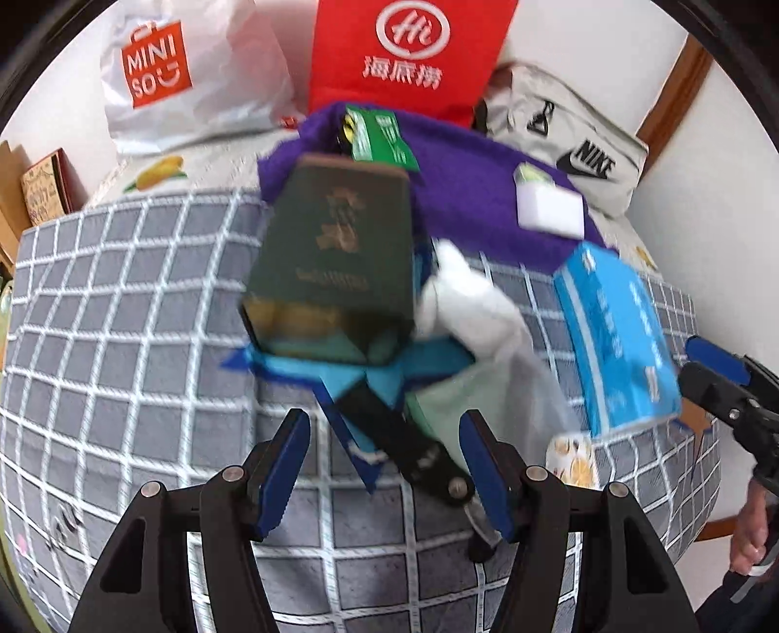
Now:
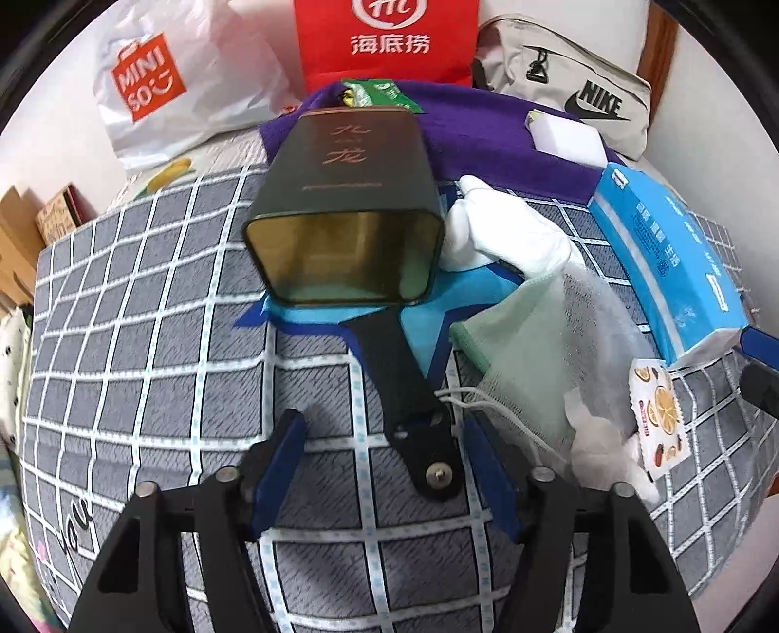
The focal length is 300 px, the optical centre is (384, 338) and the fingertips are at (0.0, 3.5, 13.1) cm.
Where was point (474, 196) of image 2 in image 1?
[447, 278]
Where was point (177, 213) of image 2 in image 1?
[166, 229]
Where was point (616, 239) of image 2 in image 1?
[571, 316]
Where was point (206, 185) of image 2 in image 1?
[197, 205]
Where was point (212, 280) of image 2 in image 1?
[198, 316]
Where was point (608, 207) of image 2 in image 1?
[571, 284]
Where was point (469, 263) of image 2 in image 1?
[431, 335]
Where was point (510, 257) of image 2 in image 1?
[467, 339]
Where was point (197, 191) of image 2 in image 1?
[188, 210]
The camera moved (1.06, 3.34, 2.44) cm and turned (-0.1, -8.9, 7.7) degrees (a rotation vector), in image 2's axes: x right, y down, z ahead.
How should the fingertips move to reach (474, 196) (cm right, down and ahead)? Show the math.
Match in image 1: (447, 278)
Lens distortion: too large to triangulate
Depth by eye ≈ 15.5 cm
Right of the camera ≈ 5.3 cm
Down from the camera ≈ -8.3 cm
Offset = (right, down, depth) - fingertips = (5.3, -8.3, 15.5) - (0.0, 3.5, 13.1) = (5.3, -11.8, 2.4) cm
Would the fingertips close on that exact spot? no
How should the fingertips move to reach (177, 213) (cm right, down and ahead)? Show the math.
Match in image 1: (166, 229)
Lens distortion: too large to triangulate
Depth by eye ≈ 17.8 cm
Right of the camera ≈ -16.2 cm
Down from the camera ≈ -9.8 cm
Offset = (right, down, depth) - fingertips = (-16.2, -9.8, 17.8) - (0.0, 3.5, 13.1) = (-16.2, -13.3, 4.7) cm
Would the fingertips close on that exact spot? no
